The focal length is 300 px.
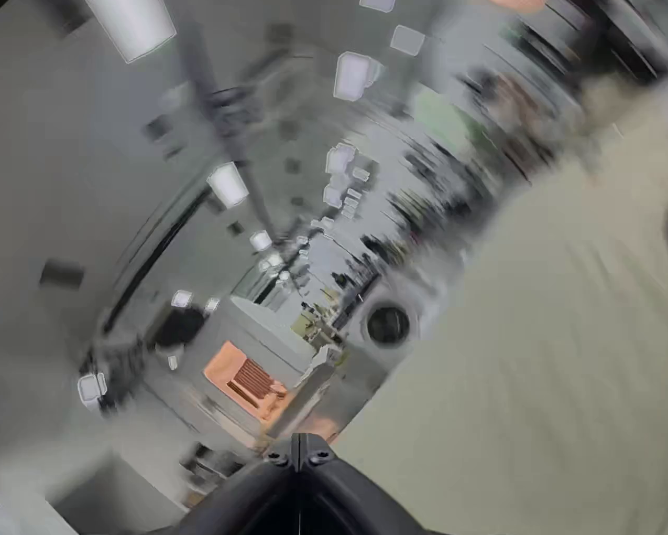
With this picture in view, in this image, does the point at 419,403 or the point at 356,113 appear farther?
the point at 356,113

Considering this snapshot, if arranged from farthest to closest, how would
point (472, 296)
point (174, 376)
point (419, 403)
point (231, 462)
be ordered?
point (174, 376), point (231, 462), point (472, 296), point (419, 403)

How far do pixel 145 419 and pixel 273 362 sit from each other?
11.094ft

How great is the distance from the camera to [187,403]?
18.952 ft

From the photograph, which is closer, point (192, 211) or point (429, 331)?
point (429, 331)

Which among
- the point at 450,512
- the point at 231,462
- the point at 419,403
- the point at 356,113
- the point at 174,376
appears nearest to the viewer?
the point at 450,512

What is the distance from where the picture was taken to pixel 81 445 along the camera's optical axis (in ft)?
10.254

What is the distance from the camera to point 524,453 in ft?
1.102

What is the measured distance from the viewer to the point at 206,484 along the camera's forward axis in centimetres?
447.2

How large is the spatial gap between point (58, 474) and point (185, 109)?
265.65 inches

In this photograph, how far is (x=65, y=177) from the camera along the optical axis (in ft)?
10.735

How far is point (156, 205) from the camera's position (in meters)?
5.753

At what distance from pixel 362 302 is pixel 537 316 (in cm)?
174.9

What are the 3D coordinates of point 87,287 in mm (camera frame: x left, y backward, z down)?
(5333, -4967, 254)

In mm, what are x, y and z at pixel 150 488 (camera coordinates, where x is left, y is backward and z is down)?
(3206, -3536, 3874)

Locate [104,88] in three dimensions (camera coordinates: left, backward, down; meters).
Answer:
(3.237, -3.027, -2.845)

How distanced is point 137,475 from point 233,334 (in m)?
4.001

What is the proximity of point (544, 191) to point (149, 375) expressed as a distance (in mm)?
7656

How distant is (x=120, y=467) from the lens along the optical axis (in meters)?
3.551

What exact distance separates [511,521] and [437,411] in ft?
1.301

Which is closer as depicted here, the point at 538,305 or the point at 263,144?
the point at 538,305

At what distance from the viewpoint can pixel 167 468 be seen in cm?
420.4

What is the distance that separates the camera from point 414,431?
2.195 feet
